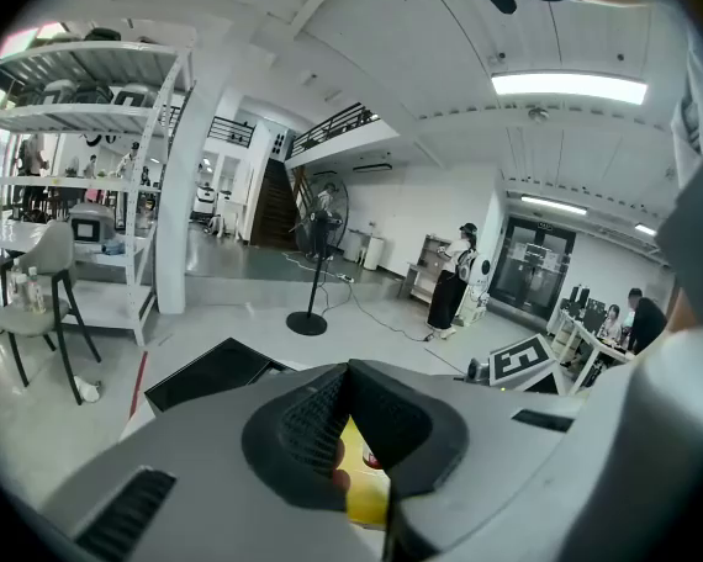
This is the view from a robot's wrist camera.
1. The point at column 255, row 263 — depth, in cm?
approximately 232.2cm
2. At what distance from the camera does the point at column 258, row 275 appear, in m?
approximately 1.945m
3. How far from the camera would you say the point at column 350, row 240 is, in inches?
approximately 171.9in
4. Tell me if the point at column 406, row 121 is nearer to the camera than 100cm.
no
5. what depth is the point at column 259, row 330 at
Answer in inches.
approximately 60.7in
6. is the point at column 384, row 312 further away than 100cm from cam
yes
